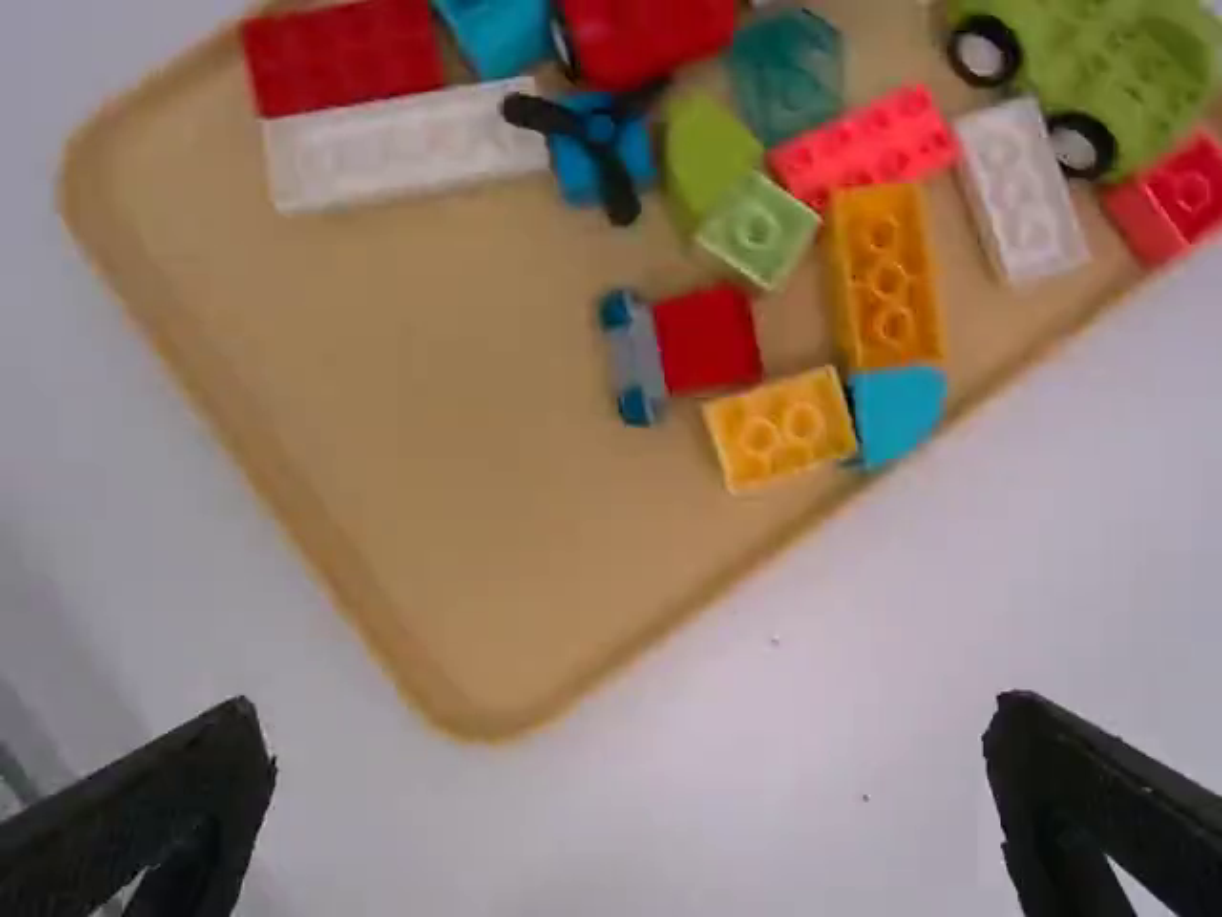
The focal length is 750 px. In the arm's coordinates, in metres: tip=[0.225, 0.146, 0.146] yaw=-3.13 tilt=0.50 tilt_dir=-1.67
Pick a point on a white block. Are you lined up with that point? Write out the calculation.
White block: pixel (1022, 191)
Spot straight below the gripper: (598, 579)
Offset right in the picture ≈ 0.157 m
Offset up in the picture ≈ 0.143 m
Picture right, in the arm's axes = (cos(yaw), sin(yaw)) = (cos(-3.13), sin(-3.13)) = (-1.000, -0.012)
Picture up, in the arm's axes = (-sin(yaw), cos(yaw)) = (0.012, -1.000)
Move = offset right * picture right + offset up * picture up = 0.157 * (-1.000, -0.012) + 0.143 * (0.012, -1.000) = (-0.155, -0.145) m
Goal = tip + move = (0.225, 0.146) + (-0.155, -0.145) = (0.070, 0.001) m
Distance to move = sqrt((-0.155)^2 + (-0.145)^2) = 0.212 m
Lined up (within 0.02 m)? 0.212 >= 0.02, so no
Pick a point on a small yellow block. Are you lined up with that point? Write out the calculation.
Small yellow block: pixel (778, 432)
Spot straight below the gripper: (598, 579)
Offset right in the picture ≈ 0.062 m
Offset up in the picture ≈ 0.052 m
Picture right, in the arm's axes = (cos(yaw), sin(yaw)) = (cos(-3.13), sin(-3.13)) = (-1.000, -0.012)
Picture up, in the arm's axes = (-sin(yaw), cos(yaw)) = (0.012, -1.000)
Move = offset right * picture right + offset up * picture up = 0.062 * (-1.000, -0.012) + 0.052 * (0.012, -1.000) = (-0.061, -0.053) m
Goal = tip + move = (0.225, 0.146) + (-0.061, -0.053) = (0.164, 0.093) m
Distance to move = sqrt((-0.061)^2 + (-0.053)^2) = 0.081 m
Lined up (within 0.02 m)? 0.081 >= 0.02, so no
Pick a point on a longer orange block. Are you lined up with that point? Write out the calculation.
Longer orange block: pixel (884, 277)
Spot straight below the gripper: (598, 579)
Offset right in the picture ≈ 0.101 m
Offset up in the picture ≈ 0.108 m
Picture right, in the arm's axes = (cos(yaw), sin(yaw)) = (cos(-3.13), sin(-3.13)) = (-1.000, -0.012)
Picture up, in the arm's axes = (-sin(yaw), cos(yaw)) = (0.012, -1.000)
Move = offset right * picture right + offset up * picture up = 0.101 * (-1.000, -0.012) + 0.108 * (0.012, -1.000) = (-0.100, -0.109) m
Goal = tip + move = (0.225, 0.146) + (-0.100, -0.109) = (0.125, 0.037) m
Distance to move = sqrt((-0.100)^2 + (-0.109)^2) = 0.148 m
Lined up (within 0.02 m)? 0.148 >= 0.02, so no
